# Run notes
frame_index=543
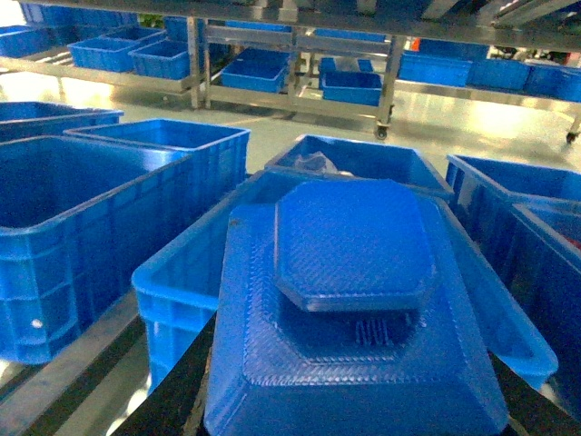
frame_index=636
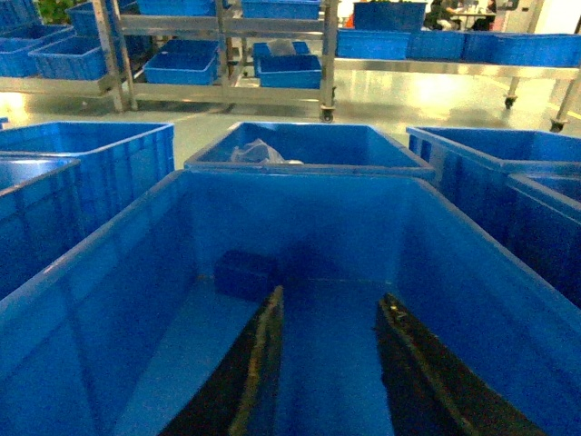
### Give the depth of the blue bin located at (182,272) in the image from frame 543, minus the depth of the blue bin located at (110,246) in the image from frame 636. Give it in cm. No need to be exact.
7 cm

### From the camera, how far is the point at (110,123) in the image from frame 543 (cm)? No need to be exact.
roughly 114 cm

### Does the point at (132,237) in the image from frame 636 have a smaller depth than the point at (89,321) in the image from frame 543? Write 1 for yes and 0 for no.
1

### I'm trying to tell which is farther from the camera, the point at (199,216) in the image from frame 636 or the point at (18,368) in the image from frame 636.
the point at (199,216) in the image from frame 636

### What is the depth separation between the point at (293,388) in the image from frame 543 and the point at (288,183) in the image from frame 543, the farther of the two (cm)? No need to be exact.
roughly 61 cm

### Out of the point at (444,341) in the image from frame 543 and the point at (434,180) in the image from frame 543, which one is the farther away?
the point at (434,180) in the image from frame 543

